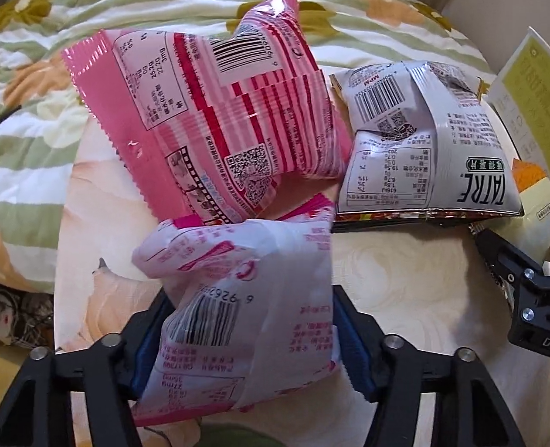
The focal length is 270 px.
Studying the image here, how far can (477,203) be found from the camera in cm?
11.6

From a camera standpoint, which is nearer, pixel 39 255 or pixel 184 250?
pixel 184 250

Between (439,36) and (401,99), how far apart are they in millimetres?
947

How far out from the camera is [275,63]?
0.083 m

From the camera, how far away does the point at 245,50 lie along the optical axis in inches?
3.04

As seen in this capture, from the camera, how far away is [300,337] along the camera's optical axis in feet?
0.265

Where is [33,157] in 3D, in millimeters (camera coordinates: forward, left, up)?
(345, 455, 128)

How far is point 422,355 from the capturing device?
68 mm

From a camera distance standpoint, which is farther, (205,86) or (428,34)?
(428,34)

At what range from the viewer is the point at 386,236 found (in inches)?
5.89

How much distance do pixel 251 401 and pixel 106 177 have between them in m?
0.142

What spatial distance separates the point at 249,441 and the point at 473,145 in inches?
7.30

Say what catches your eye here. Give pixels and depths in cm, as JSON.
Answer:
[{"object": "silver TATRE chip bag", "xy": [425, 141], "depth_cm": 11.2}, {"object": "bright pink bag", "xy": [220, 120], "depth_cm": 8.4}, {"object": "pale pink snack bag", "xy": [246, 303], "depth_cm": 7.3}]

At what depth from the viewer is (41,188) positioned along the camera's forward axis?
33.3 cm

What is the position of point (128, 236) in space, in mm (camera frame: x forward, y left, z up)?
(128, 77, -7)

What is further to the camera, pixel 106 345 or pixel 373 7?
pixel 373 7

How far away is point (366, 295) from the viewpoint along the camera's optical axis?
0.136 meters

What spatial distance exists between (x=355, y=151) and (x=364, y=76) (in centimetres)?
5.5
